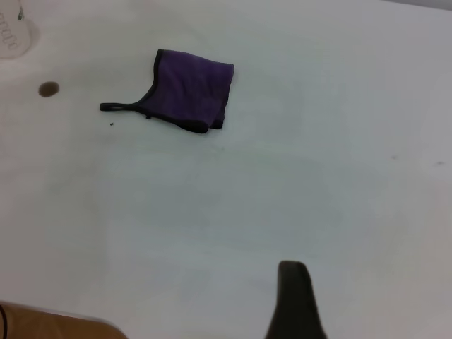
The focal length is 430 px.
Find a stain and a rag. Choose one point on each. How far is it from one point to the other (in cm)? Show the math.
Stain: pixel (48, 89), depth: about 59.6 cm
Rag: pixel (191, 87), depth: about 59.6 cm
Gap in the image plane: about 19.6 cm
Depth gap = 59.6 - 59.6 = 0.0 cm
Distance = sqrt(gap in the image plane^2 + depth gap^2) = sqrt(19.6^2 + 0.0^2) = 19.6 cm
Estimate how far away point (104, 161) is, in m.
0.540
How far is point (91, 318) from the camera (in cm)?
44.5
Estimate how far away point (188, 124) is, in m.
0.563
